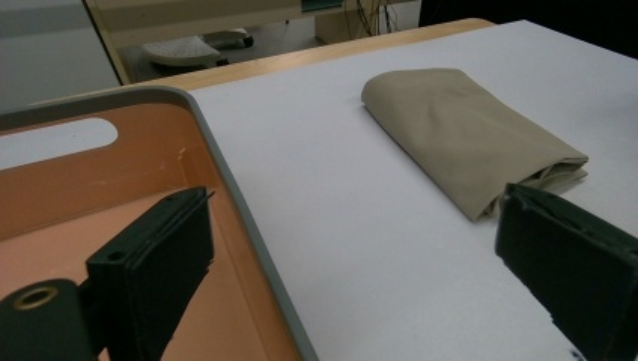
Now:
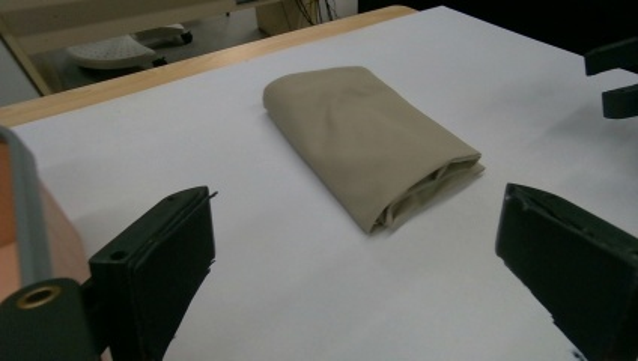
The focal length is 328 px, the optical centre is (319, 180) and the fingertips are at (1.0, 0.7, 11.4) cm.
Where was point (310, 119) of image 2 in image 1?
[414, 113]
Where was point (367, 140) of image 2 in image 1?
[472, 136]
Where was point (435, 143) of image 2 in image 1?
[542, 143]
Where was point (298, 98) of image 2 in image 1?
[401, 93]
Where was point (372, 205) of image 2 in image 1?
[480, 195]
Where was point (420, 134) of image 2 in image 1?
[524, 134]
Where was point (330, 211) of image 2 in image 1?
[433, 199]
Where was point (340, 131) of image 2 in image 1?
[444, 126]
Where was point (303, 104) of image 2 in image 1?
[406, 99]
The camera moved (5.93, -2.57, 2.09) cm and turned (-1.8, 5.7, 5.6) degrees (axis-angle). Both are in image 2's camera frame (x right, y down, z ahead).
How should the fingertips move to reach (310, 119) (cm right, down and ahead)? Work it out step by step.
Match in image 1: (414, 113)
Lens distortion: small
With the camera's turn undone = (414, 113) rotated by (1.8, -5.7, -5.6) degrees = (373, 97)
Shift in x = 373 − 310 = 63 px
Pixels from centre = 373 − 319 = 54 px
Depth = (focal length × move right − pixels from centre × move ahead) / shift = (328 × 5.93 − 54 × 2.09) / 63 = (1945.04 − 112.86) / 63 = 1832.18 / 63 = 29.1 cm
Right of the camera = (x − centre x) × depth / focal length = (310 − 319) × 29.1 / 328 = -0.8 cm
Down from the camera = (y − centre y) × depth / focal length = (119 − 180) × 29.1 / 328 = -5.4 cm
Offset = (right, down, depth) − fingertips = (-0.8, -5.4, 29.1) − (1.0, 0.7, 11.4) = (-1.8, -6.1, 17.7) cm
Between the fingers? no
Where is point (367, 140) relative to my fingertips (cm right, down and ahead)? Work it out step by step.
Match in image 1: (472, 136)
Lens distortion: small
With the camera's turn undone = (472, 136) rotated by (1.8, -5.7, -5.6) degrees = (429, 115)
Shift in x = 429 − 367 = 62 px
Pixels from centre = 429 − 319 = 110 px
Depth = (focal length × move right − pixels from centre × move ahead) / shift = (328 × 5.93 − 110 × 2.09) / 62 = (1945.04 − 229.9) / 62 = 1715.14 / 62 = 27.7 cm
Right of the camera = (x − centre x) × depth / focal length = (367 − 319) × 27.7 / 328 = 4.1 cm
Down from the camera = (y − centre y) × depth / focal length = (140 − 180) × 27.7 / 328 = -3.4 cm
Offset = (right, down, depth) − fingertips = (4.1, -3.4, 27.7) − (1.0, 0.7, 11.4) = (3.1, -4.1, 16.3) cm
Between the fingers? no
